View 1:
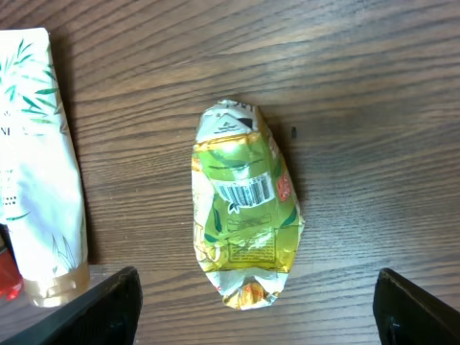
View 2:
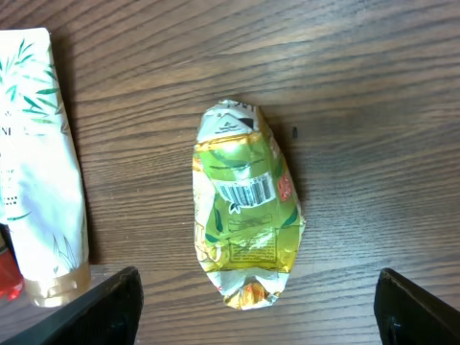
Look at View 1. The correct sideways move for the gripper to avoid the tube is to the right.
